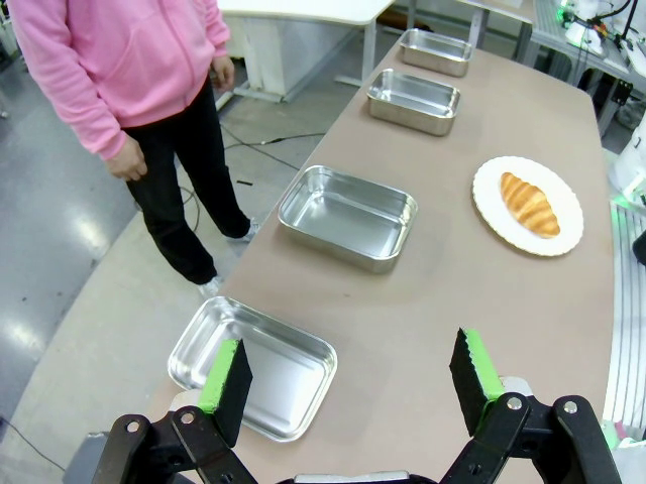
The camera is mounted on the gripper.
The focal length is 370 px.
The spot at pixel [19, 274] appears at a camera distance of 157.6 cm.
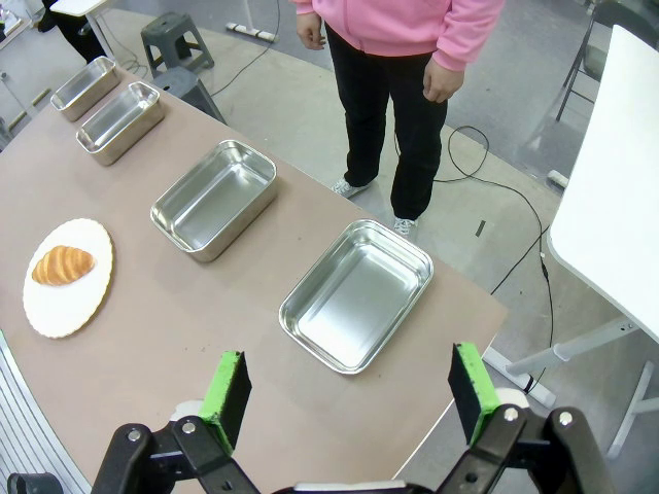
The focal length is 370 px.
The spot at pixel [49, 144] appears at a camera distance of 70.1 cm.
